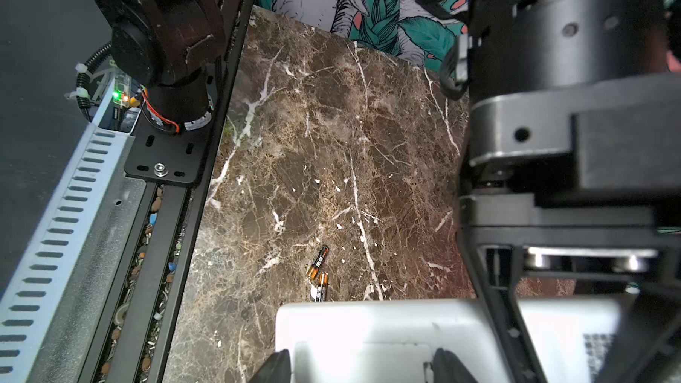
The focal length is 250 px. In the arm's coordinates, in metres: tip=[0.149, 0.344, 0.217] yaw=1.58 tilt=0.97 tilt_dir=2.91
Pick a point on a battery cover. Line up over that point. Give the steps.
Battery cover: pixel (364, 374)
Where the gripper would land: (346, 365)
Offset right in the picture ≈ 0.007 m
Offset up in the picture ≈ -0.003 m
Picture right, in the arm's axes = (cos(yaw), sin(yaw)) = (cos(1.58), sin(1.58)) = (-0.009, 1.000)
Picture up, in the arm's axes = (-sin(yaw), cos(yaw)) = (-1.000, -0.009)
Move = offset right × picture right + offset up × picture up = 0.007 × (-0.009, 1.000) + (-0.003) × (-1.000, -0.009) = (0.003, 0.007) m
New position = tip + move = (0.149, 0.344) + (0.003, 0.007) = (0.152, 0.351) m
Length of the move = √(0.003² + 0.007²) = 0.008 m
Lined up before moving (within 0.02 m)? 0.008 < 0.02, so yes
